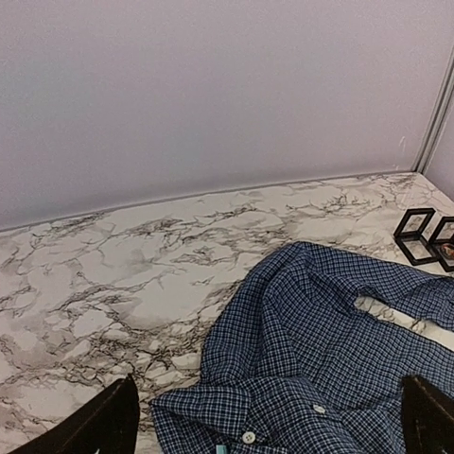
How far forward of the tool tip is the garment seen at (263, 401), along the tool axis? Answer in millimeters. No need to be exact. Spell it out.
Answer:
one hundred twenty-four millimetres
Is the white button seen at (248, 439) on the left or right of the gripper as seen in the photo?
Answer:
left
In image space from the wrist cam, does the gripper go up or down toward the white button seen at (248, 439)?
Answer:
down
